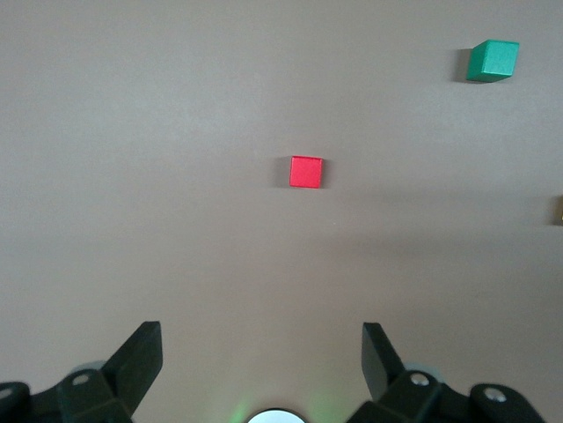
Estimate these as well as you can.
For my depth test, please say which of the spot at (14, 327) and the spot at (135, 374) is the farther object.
The spot at (14, 327)
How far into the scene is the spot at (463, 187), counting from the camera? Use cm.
61.0 cm
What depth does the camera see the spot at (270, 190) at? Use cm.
62.5 cm
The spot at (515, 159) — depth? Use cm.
59.7 cm
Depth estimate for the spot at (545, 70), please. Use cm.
56.8 cm
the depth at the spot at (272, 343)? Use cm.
68.3 cm
